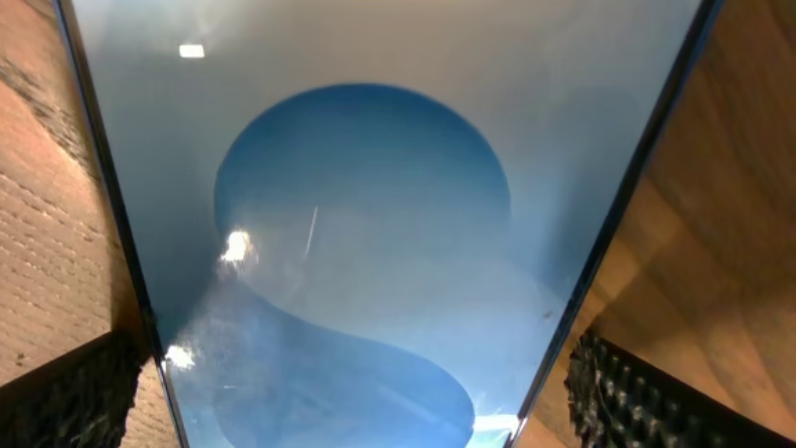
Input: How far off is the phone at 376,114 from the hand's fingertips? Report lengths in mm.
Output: Around 58mm to the phone at 376,114.
